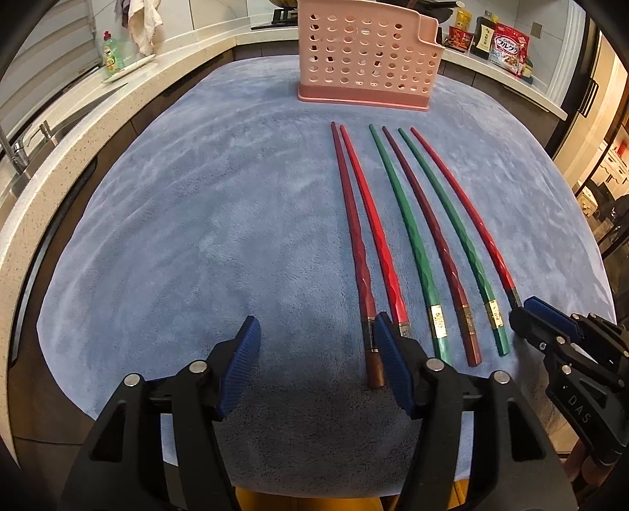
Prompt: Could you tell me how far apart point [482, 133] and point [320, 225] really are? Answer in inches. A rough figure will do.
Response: 12 in.

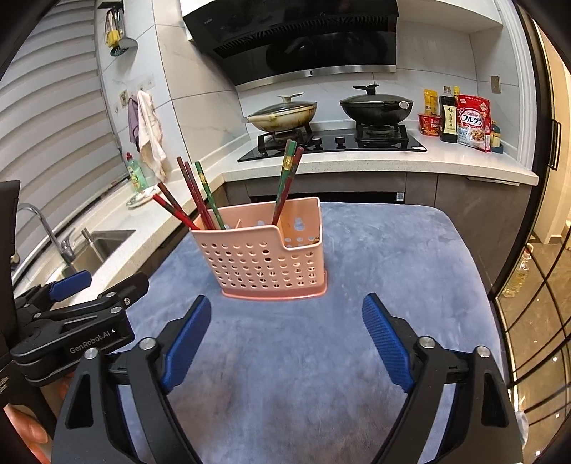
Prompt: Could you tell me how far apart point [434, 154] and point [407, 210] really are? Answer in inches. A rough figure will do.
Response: 14 in.

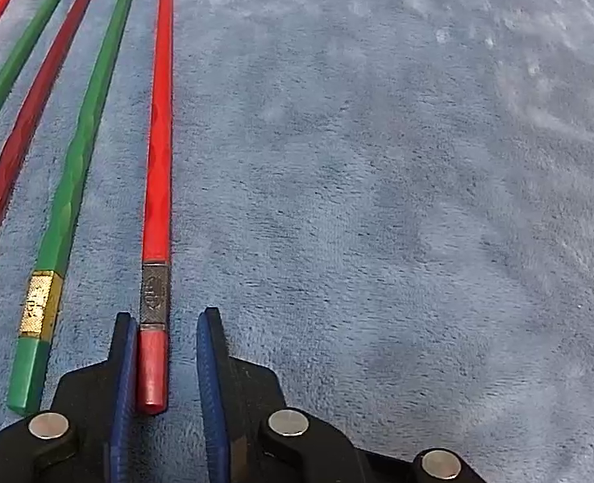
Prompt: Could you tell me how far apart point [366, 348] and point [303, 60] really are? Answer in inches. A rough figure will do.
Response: 4 in.

